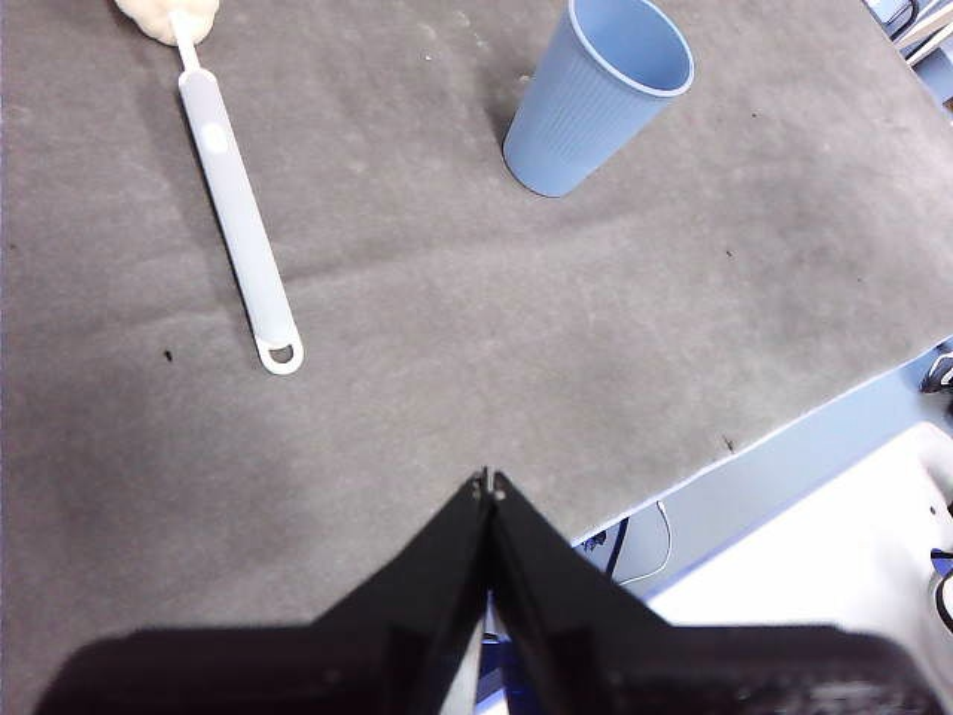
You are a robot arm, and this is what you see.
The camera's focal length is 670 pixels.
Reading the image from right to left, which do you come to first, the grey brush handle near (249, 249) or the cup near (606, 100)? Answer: the cup
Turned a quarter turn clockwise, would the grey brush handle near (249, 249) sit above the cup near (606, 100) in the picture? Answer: yes
